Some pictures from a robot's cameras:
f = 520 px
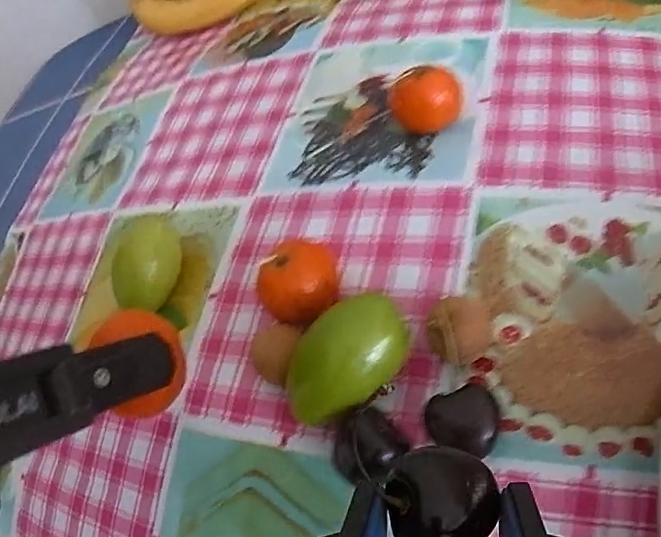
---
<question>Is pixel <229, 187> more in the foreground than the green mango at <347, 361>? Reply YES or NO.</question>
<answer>NO</answer>
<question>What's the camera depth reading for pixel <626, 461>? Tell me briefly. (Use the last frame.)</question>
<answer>Pixel <626, 461> has a depth from the camera of 147 millimetres.</answer>
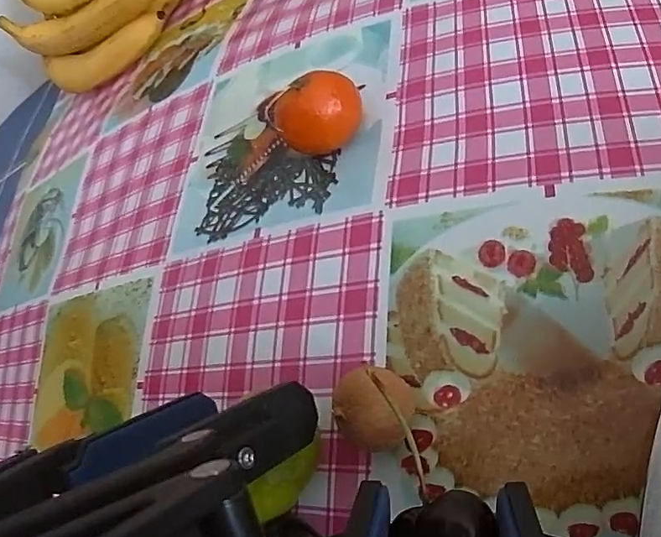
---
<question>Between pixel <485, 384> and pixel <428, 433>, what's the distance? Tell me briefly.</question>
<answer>The 3D distance between pixel <485, 384> and pixel <428, 433> comes to 23 millimetres.</answer>
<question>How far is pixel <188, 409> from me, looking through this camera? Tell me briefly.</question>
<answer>The camera's distance to pixel <188, 409> comes out to 161 millimetres.</answer>
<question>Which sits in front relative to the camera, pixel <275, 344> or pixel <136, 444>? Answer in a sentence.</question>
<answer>Of pixel <275, 344> and pixel <136, 444>, nearest the camera position is pixel <136, 444>.</answer>
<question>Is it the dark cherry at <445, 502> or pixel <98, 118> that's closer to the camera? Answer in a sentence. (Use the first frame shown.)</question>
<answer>Of the dark cherry at <445, 502> and pixel <98, 118>, the one in front from the camera's view is the dark cherry at <445, 502>.</answer>
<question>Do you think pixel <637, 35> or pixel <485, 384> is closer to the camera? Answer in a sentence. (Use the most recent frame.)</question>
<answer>The nearer to the camera, of pixel <637, 35> and pixel <485, 384>, is pixel <485, 384>.</answer>
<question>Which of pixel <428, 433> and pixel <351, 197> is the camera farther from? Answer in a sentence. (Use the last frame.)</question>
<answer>Checking pixel <428, 433> against pixel <351, 197>, the farther from the camera turns out to be pixel <351, 197>.</answer>
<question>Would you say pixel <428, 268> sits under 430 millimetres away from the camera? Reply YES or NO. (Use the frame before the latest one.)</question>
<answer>YES</answer>
